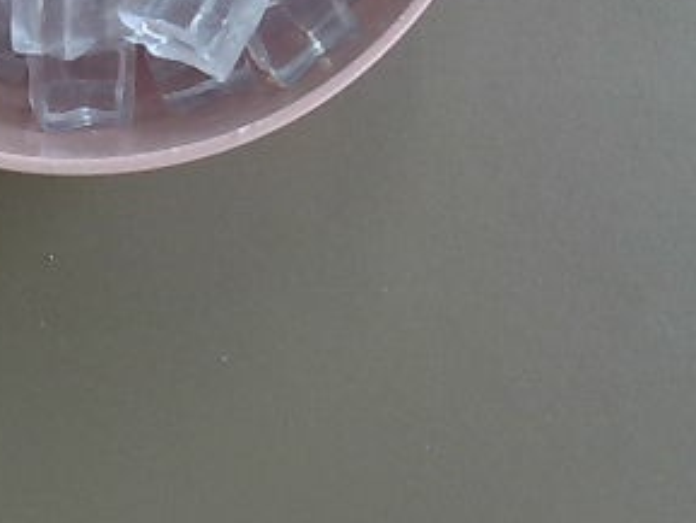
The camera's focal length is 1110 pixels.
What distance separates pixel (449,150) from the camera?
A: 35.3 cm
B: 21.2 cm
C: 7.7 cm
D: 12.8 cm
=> A
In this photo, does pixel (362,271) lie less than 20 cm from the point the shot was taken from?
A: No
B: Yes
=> A
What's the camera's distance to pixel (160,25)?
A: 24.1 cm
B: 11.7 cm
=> A
